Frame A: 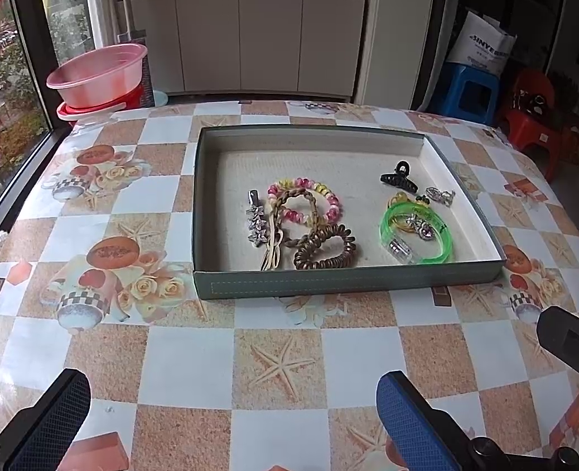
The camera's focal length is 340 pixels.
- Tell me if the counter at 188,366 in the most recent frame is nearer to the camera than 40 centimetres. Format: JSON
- {"estimate": true}
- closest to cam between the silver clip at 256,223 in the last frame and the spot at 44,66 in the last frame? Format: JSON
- {"estimate": "silver clip at 256,223 in the last frame"}
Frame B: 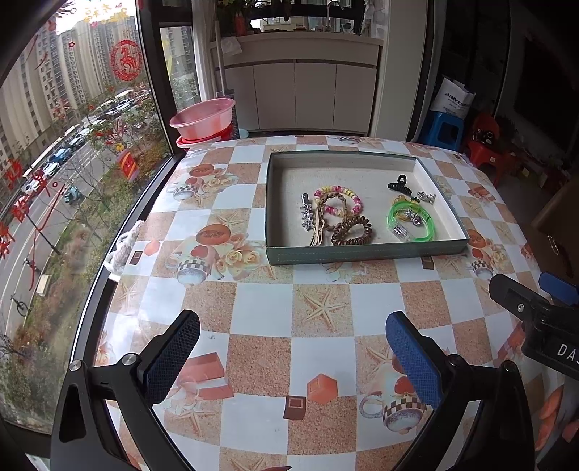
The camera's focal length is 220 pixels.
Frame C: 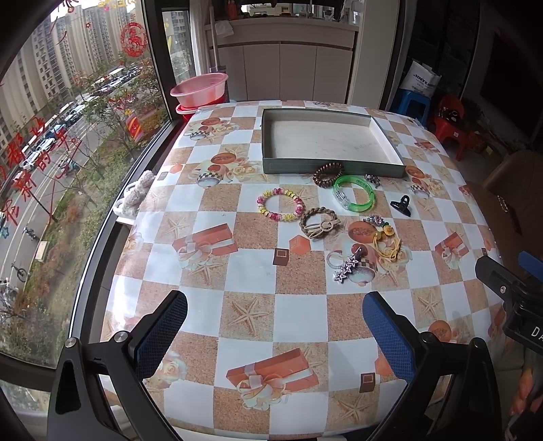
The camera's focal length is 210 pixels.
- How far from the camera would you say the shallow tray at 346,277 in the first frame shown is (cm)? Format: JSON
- {"estimate_cm": 26.4}
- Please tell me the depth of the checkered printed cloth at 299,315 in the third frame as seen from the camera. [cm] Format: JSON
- {"estimate_cm": 24.3}
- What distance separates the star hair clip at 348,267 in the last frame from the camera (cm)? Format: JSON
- {"estimate_cm": 26.9}
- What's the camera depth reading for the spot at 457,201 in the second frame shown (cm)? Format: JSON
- {"estimate_cm": 34.7}
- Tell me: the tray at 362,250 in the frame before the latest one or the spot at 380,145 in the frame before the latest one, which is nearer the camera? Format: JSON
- {"estimate": "tray at 362,250 in the frame before the latest one"}
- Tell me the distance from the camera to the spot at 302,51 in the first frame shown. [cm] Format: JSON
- {"estimate_cm": 152.5}
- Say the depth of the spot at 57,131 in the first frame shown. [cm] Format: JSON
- {"estimate_cm": 115.5}
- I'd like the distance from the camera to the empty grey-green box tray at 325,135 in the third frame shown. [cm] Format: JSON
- {"estimate_cm": 44.1}
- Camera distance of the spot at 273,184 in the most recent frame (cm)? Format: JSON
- {"estimate_cm": 36.2}
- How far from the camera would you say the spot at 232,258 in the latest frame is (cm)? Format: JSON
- {"estimate_cm": 28.7}
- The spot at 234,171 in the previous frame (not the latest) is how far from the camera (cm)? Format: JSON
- {"estimate_cm": 39.6}
